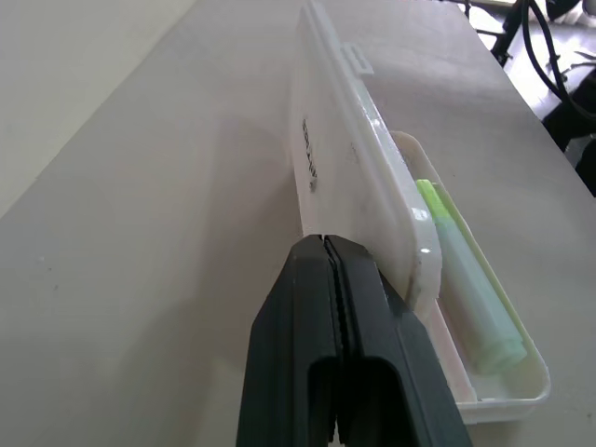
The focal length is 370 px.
In camera coordinates, pixel (442, 52) has a depth of 43 cm.
In camera coordinates, pixel (411, 22) has a depth of 48 cm.
In camera coordinates, pixel (179, 297) has a depth of 17 cm.
In camera coordinates, pixel (516, 123) has a depth of 34 cm.
In camera coordinates, pixel (341, 87) has a depth of 13 cm.
In camera coordinates, pixel (50, 161) has a depth of 24 cm.
In the real scene, pixel (411, 22) and pixel (341, 87) are separated by 44 cm, point to point.
Going straight from pixel (179, 297) to pixel (50, 161) covers 15 cm.
